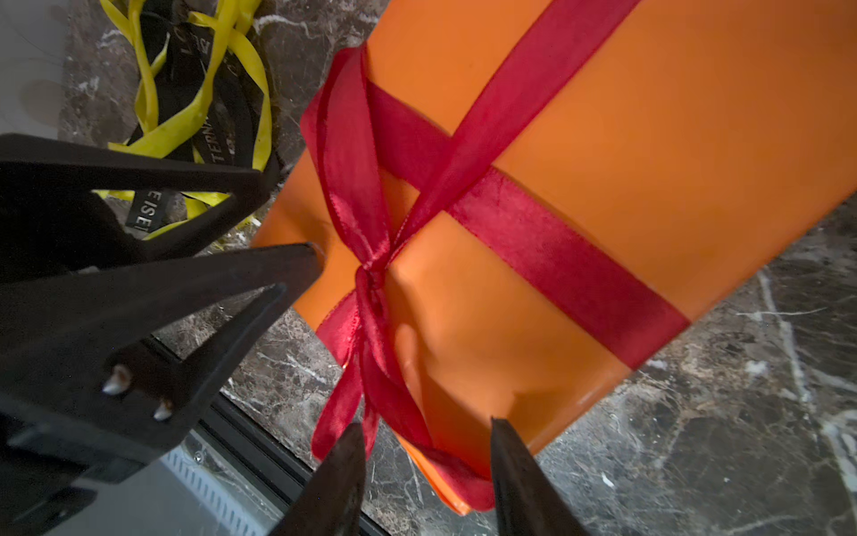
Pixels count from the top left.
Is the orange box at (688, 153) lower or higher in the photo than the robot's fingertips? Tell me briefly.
In the photo, the orange box at (688, 153) appears higher than the robot's fingertips.
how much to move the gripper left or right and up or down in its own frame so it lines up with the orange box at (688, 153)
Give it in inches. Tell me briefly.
It's 2.7 inches right and 3.0 inches up.
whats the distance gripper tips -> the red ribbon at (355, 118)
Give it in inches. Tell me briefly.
That's about 4.0 inches.
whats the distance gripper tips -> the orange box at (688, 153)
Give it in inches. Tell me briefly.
That's about 4.2 inches.
